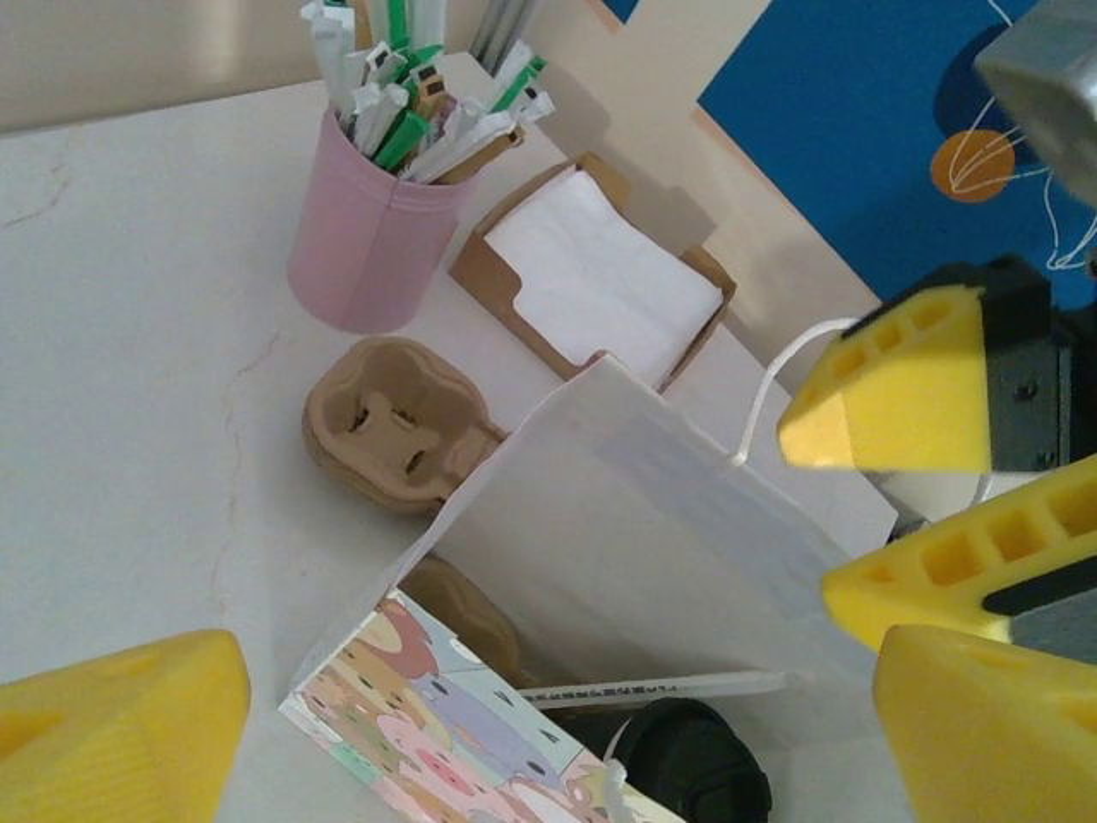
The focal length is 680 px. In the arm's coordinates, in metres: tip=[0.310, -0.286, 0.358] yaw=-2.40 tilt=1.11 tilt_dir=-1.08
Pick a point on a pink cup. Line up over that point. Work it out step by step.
Pink cup: at (374, 232)
Going straight down, the gripper lands at: (265, 814)
Offset right in the picture: about -0.017 m (measured in the arm's xy plane; from this camera angle, the point appears right of the landing spot)
Offset up in the picture: about 0.310 m
Picture right, in the arm's axes = (cos(yaw), sin(yaw)) = (cos(-2.40), sin(-2.40)) = (-0.737, -0.675)
Picture up, in the arm's axes = (-sin(yaw), cos(yaw)) = (0.675, -0.737)
Move = offset right * picture right + offset up * picture up = -0.017 * (-0.737, -0.675) + 0.310 * (0.675, -0.737) = (0.222, -0.217) m
Goal = tip + move = (0.310, -0.286) + (0.222, -0.217) = (0.532, -0.503) m
Length of the move = sqrt(0.222^2 + (-0.217)^2) = 0.310 m
Lined up before moving (within 0.02 m)? 0.310 >= 0.02, so no
